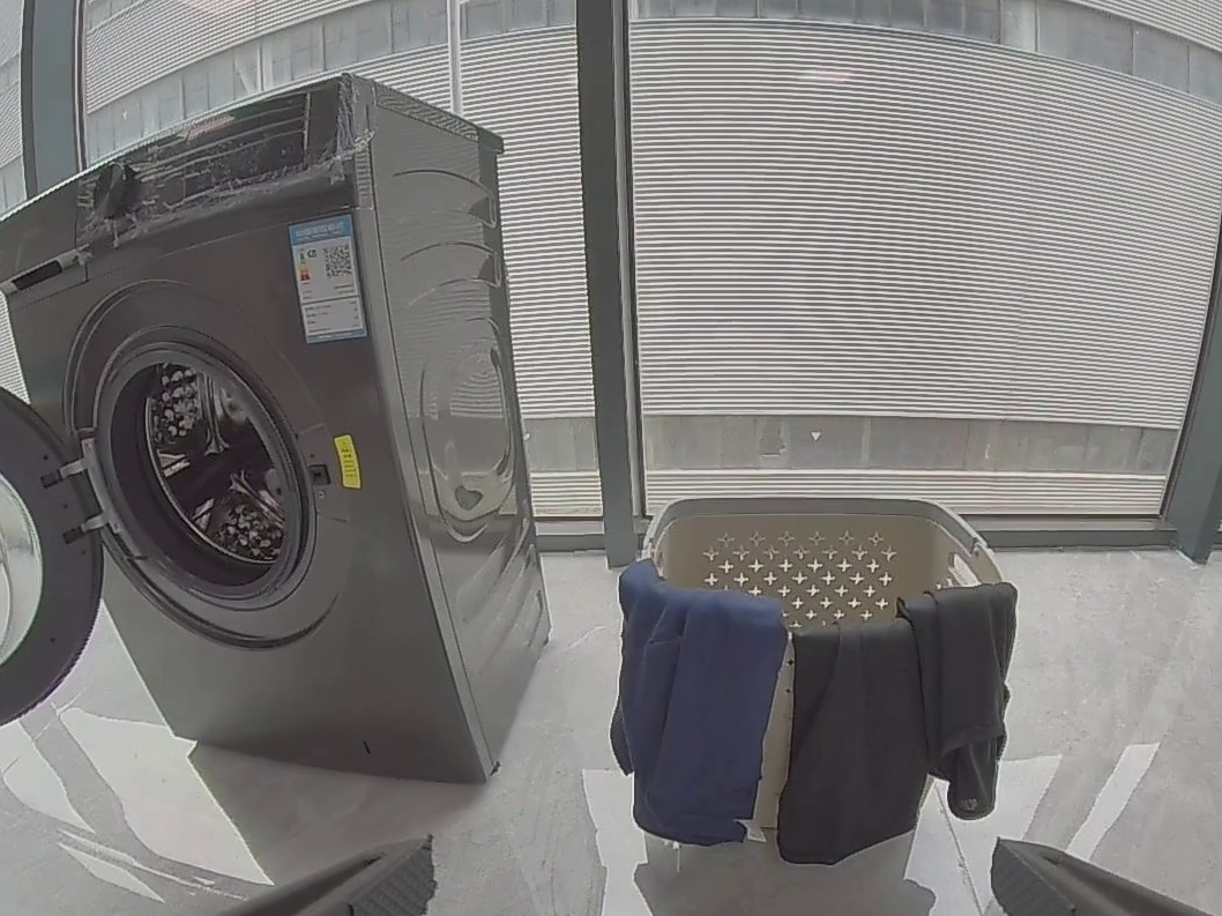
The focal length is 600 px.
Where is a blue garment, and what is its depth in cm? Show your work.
Location: (699, 653)
Endpoints: (619, 692), (769, 722)
Size in pixels = √((769 − 619)² + (722 − 692)²) = 153 px
Actual size ≈ 15.1 cm
Distance = focal length × actual size ÷ size in pixels = 600 × 15.1 ÷ 153 = 59.2 cm
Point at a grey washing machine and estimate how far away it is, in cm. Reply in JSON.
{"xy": [260, 320], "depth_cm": 48.3}
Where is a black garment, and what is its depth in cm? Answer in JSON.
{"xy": [961, 628], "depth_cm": 53.8}
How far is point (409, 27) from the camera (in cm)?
94.1
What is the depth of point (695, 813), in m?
0.60
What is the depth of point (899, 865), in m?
0.67
